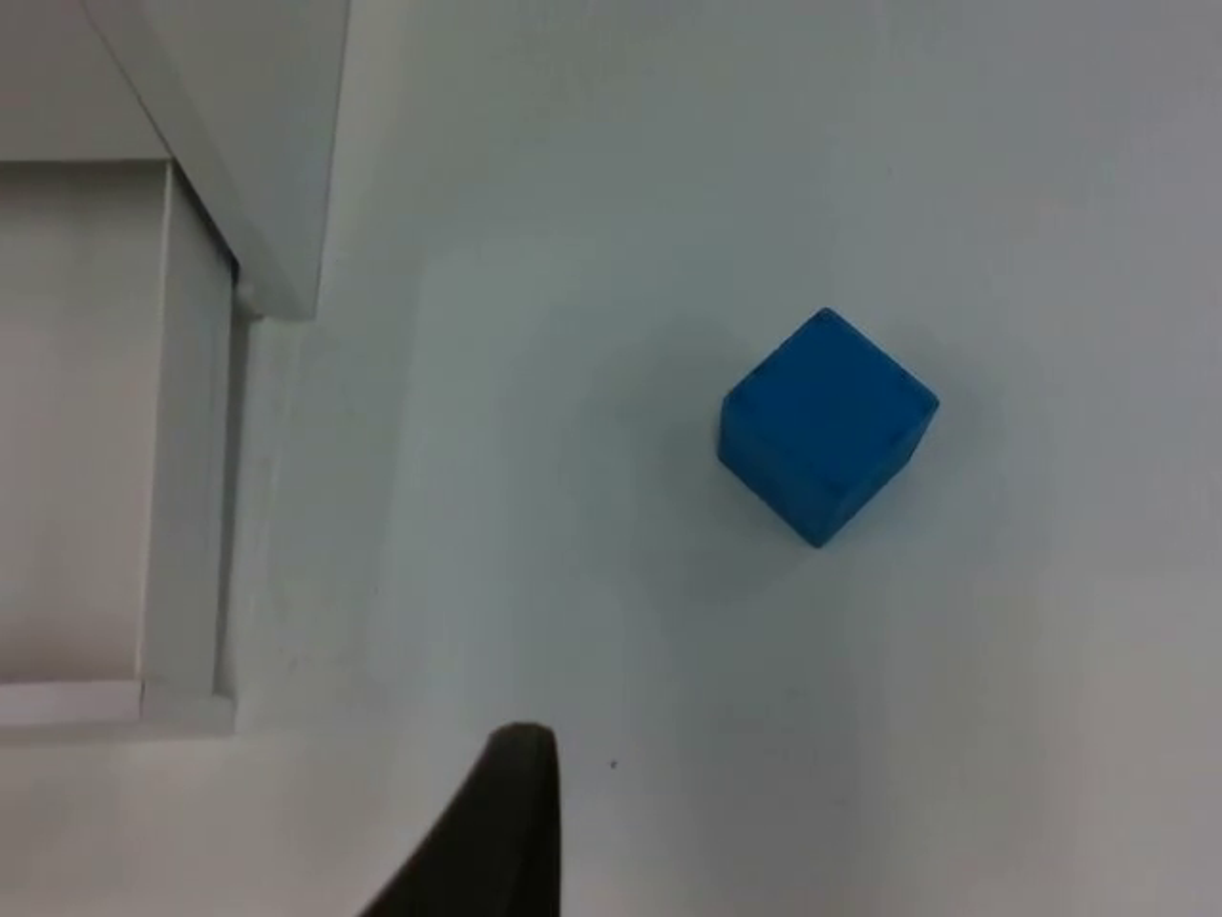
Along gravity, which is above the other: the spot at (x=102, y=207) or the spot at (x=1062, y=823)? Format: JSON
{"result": "spot at (x=102, y=207)"}

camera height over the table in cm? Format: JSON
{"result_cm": 37.5}

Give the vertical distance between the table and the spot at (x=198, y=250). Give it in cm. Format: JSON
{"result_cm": 5.7}

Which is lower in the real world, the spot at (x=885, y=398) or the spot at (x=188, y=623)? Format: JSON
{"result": "spot at (x=188, y=623)"}

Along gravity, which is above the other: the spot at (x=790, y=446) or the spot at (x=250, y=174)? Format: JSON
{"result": "spot at (x=250, y=174)"}

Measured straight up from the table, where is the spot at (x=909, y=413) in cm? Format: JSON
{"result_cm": 5.0}

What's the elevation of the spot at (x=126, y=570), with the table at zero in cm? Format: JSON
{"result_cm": 0.0}

